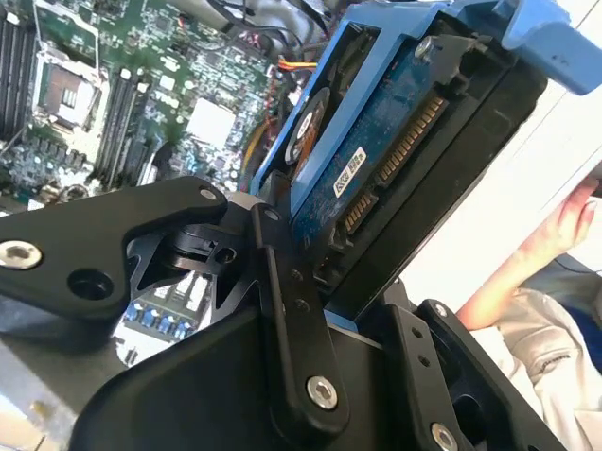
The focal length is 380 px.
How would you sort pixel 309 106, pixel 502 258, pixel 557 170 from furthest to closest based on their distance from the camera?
pixel 502 258 > pixel 557 170 > pixel 309 106

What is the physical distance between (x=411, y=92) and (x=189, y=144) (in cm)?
39.6

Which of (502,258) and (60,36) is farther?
(502,258)

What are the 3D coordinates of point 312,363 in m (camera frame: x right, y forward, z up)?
(0.002, 0.071, -0.026)

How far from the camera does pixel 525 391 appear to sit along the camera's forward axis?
2.409ft

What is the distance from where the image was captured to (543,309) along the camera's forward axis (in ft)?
2.891

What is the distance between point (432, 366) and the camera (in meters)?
0.089

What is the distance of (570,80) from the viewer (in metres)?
0.078

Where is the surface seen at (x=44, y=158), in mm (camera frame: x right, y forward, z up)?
(-326, 470, 85)

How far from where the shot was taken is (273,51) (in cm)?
40.7

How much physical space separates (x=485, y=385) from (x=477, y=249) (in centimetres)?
49.8

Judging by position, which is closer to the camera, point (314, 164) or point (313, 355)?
point (313, 355)

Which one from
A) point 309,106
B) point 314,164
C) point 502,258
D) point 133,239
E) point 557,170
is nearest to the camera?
point 133,239

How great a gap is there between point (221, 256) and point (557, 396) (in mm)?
885

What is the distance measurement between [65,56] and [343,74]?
0.394 m

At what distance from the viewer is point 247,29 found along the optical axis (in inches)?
15.53

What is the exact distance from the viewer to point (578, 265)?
0.862m

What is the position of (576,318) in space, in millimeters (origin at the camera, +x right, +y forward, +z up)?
(674, 911, -227)

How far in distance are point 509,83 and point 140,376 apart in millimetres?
94

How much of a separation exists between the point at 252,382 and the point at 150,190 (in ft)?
0.180

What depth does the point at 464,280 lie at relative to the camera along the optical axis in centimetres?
57.8

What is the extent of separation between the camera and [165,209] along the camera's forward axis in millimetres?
92

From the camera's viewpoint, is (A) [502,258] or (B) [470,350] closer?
(B) [470,350]
